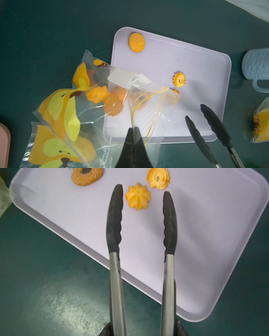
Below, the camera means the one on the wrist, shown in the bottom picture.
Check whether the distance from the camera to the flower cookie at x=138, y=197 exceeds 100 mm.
Yes.
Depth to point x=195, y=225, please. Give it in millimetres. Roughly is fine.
227
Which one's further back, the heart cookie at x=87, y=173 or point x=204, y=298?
heart cookie at x=87, y=173
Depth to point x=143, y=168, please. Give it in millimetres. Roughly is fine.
246
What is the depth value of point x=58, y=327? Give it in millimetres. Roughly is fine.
213
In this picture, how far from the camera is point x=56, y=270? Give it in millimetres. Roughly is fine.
227
